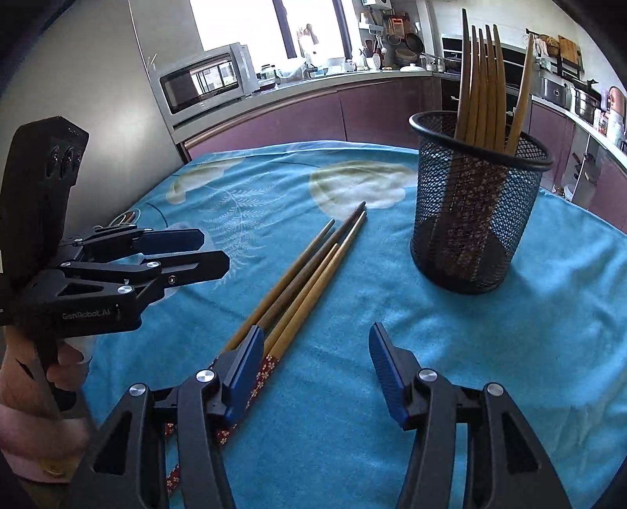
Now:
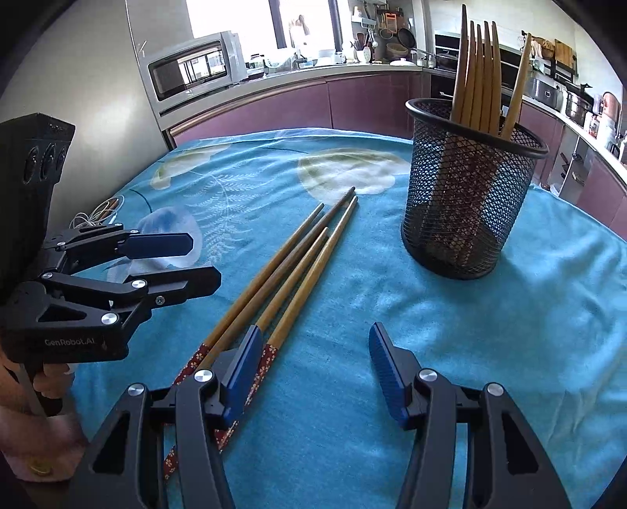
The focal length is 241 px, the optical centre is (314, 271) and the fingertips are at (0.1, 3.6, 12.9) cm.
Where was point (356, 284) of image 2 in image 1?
[364, 300]
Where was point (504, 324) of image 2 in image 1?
[512, 339]
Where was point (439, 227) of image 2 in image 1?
[447, 242]
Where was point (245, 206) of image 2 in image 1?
[258, 222]
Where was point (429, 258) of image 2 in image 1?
[437, 273]
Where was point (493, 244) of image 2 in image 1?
[502, 258]
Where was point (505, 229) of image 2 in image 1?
[512, 243]
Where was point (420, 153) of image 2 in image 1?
[427, 167]
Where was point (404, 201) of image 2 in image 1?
[413, 215]
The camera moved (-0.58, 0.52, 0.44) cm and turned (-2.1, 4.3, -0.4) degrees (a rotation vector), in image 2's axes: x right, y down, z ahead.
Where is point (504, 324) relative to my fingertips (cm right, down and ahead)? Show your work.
Match in image 1: (512, 339)
Lens distortion: too large to triangulate
Depth ≈ 11.4 cm
Right of the camera ≈ 11.9 cm
Down from the camera ≈ 3.4 cm
From the fingertips = (right, down, depth) - fingertips = (11.9, 3.4, 11.4) - (0.1, 3.6, 12.9) = (11.8, -0.2, -1.5) cm
Between the fingers? no
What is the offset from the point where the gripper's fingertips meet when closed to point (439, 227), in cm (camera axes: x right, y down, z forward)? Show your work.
Match in image 1: (447, 242)
Lens distortion: large, but it has little effect on this depth
Without the rotation = (447, 242) rotated by (2.1, -4.3, 0.4) degrees = (425, 235)
Shift in x = 425 - 439 = -14 px
Pixels from centre = 425 - 314 = 111 px
Depth = (focal length * move right - pixels from centre * move ahead) / shift = (241 * (-0.58) - 111 * 0.44) / (-14) = (-139.78 - 48.84) / (-14) = -188.62 / (-14) = 13.5 cm
Right of the camera ≈ 7.8 cm
Down from the camera ≈ -2.7 cm
From the fingertips = (right, down, depth) - fingertips = (7.8, -2.7, 13.5) - (0.1, 3.6, 12.9) = (7.7, -6.3, 0.6) cm
Between the fingers? no
